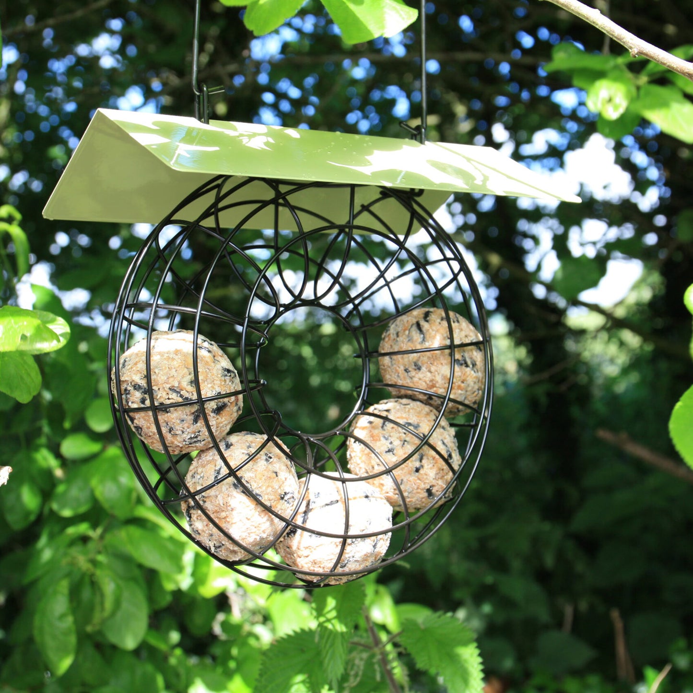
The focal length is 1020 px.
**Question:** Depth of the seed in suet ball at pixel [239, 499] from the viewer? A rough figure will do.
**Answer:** Estimated at 47cm.

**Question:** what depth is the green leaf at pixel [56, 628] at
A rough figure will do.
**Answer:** 66cm, roughly.

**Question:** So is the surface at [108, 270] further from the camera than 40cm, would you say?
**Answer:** Yes.

